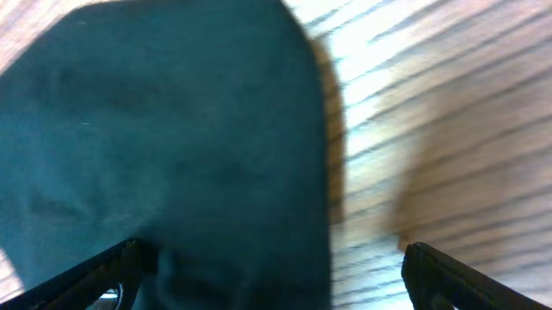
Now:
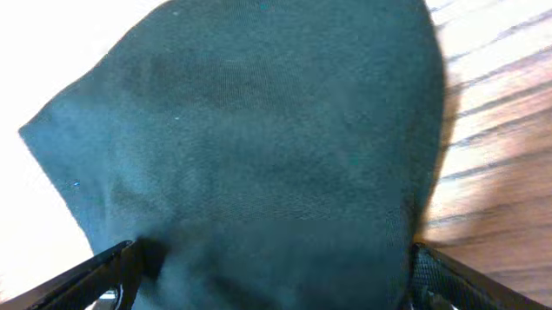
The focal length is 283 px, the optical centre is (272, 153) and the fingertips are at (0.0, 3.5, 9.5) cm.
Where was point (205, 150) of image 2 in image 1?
[117, 153]
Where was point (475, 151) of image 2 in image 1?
[370, 133]
